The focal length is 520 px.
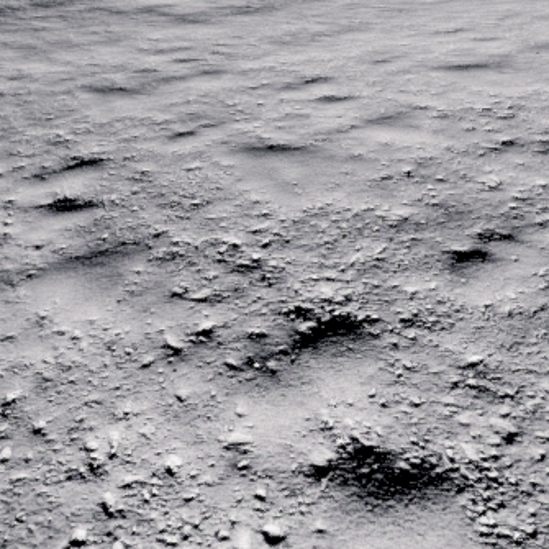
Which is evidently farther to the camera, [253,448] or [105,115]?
[105,115]

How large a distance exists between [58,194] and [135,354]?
2.87m

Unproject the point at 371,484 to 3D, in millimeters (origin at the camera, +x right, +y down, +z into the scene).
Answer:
(472, 1015, 2862)

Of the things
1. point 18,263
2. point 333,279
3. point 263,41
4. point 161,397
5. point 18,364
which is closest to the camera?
point 161,397

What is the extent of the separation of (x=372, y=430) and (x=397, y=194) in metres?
2.67

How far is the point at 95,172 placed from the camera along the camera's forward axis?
6.06 metres

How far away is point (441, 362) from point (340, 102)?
16.2 feet

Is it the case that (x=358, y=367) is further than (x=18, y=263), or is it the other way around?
(x=18, y=263)

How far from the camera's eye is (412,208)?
16.0 feet

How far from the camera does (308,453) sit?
3025 mm

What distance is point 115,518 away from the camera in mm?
2833

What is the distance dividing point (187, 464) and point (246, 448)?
13.0 inches

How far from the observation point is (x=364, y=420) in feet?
10.3

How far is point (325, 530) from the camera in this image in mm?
2708

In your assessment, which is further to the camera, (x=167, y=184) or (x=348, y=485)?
(x=167, y=184)

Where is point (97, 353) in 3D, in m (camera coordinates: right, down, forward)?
(-1.24, 0.52, 3.74)

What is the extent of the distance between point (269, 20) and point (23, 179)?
9.07 m

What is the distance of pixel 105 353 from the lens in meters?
3.73

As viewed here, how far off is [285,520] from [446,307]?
1825 mm

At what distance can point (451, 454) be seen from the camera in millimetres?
2950

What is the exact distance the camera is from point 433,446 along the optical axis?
2.99 meters

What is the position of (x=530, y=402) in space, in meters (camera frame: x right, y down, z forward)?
(1.41, 0.68, 3.16)

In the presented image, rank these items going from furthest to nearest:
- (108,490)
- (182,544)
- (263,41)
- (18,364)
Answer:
(263,41)
(18,364)
(108,490)
(182,544)
